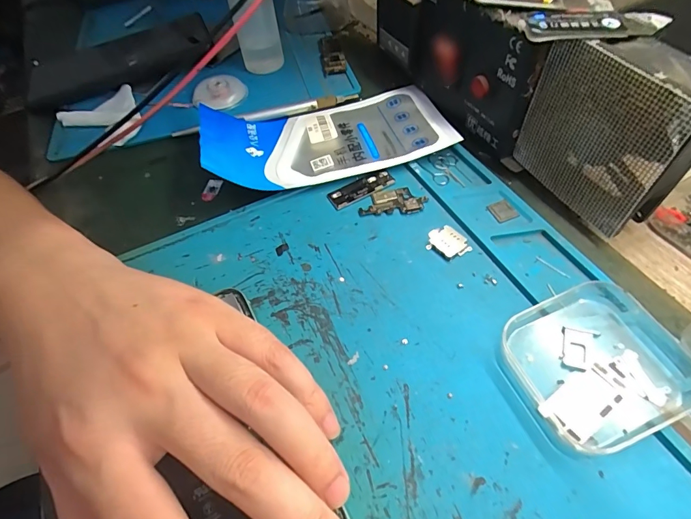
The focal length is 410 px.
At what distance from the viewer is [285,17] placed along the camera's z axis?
0.368 m

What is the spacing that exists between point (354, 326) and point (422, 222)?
7.9 centimetres

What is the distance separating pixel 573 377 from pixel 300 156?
205mm

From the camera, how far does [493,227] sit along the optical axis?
0.234 meters

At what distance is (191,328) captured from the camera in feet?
0.530

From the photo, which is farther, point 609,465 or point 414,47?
point 414,47

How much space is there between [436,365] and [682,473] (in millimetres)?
100

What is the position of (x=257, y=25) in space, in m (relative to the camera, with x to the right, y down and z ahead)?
(-0.071, -0.188, 0.327)

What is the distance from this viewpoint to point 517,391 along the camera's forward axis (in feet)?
0.597

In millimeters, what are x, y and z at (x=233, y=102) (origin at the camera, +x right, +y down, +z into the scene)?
(-90, -127, 327)

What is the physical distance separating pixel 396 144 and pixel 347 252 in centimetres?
9.2

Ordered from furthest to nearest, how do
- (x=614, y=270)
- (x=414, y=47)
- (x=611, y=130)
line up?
(x=414, y=47) → (x=614, y=270) → (x=611, y=130)

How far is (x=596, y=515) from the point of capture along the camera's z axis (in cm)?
15.3

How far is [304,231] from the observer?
24.7cm

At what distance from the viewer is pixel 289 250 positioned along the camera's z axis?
0.784 feet

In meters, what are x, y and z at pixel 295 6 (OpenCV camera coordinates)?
(-0.049, -0.247, 0.395)

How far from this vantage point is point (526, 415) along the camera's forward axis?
0.577 ft

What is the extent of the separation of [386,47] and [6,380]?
4.019 feet

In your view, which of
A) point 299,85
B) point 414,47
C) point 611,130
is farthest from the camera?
point 299,85

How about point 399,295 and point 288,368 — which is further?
point 399,295

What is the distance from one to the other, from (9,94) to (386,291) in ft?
3.302

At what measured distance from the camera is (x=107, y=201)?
0.285 metres

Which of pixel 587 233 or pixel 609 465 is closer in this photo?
pixel 609 465
